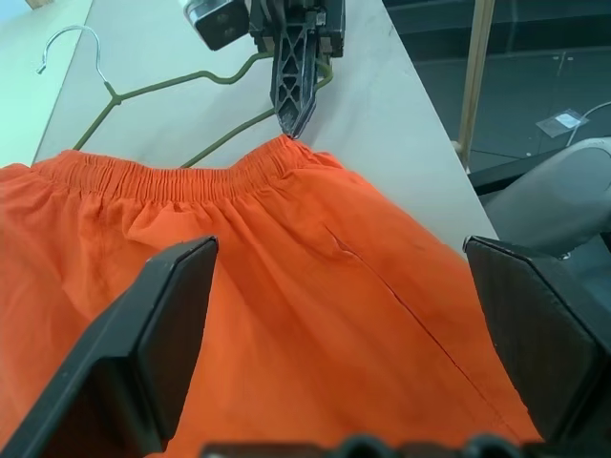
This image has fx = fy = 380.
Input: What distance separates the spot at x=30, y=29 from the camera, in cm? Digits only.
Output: 60.0
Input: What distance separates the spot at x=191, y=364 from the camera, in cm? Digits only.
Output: 8.3
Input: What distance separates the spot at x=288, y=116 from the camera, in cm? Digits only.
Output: 26.6
